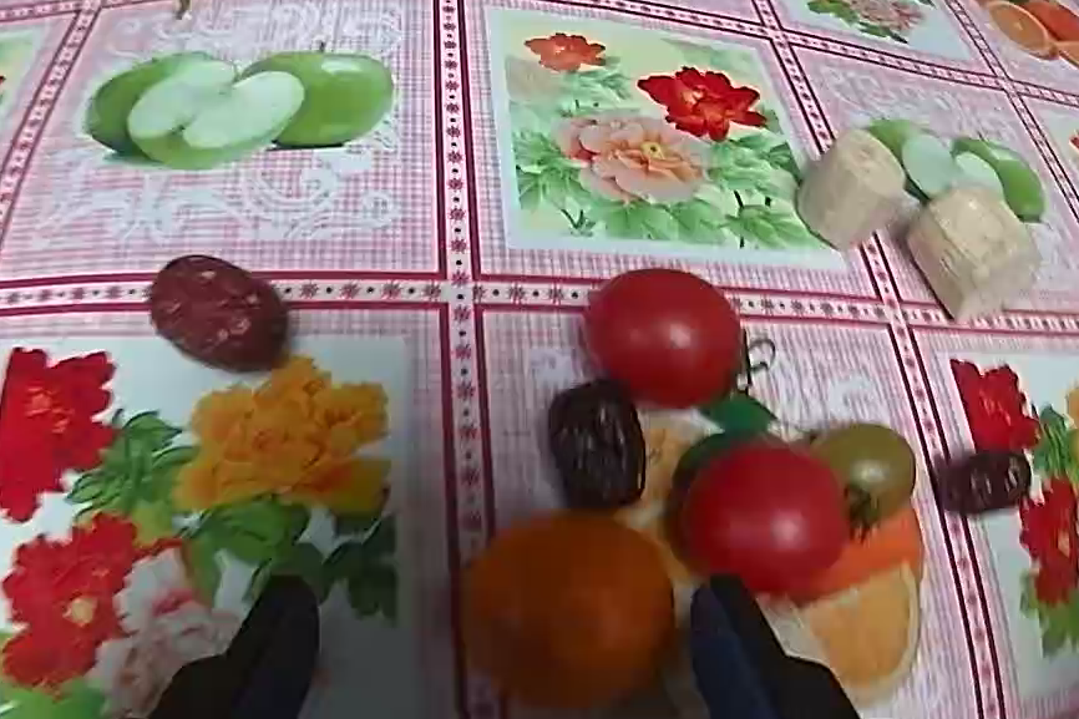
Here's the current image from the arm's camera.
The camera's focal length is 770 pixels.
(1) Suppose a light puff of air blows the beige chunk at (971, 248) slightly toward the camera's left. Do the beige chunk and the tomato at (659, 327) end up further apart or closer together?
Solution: closer together
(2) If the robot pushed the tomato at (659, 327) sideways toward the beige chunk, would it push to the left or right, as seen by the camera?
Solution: right
